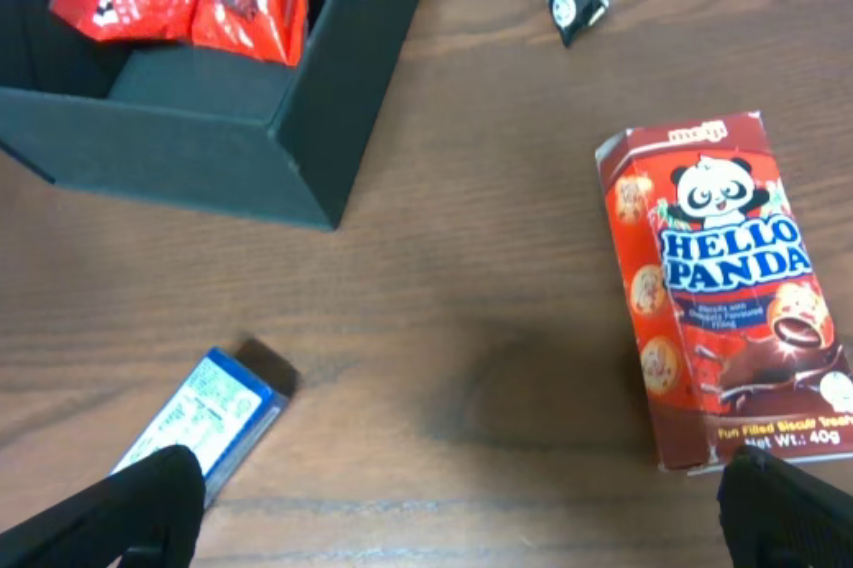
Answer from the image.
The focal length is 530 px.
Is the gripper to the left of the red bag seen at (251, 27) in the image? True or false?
False.
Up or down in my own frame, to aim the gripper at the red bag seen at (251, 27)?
Up.
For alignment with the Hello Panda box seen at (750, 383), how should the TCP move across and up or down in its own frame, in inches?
4.0in right; 1.4in down.
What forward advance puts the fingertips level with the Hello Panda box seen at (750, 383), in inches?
~3.4in.
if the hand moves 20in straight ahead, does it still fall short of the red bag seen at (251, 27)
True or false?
False.
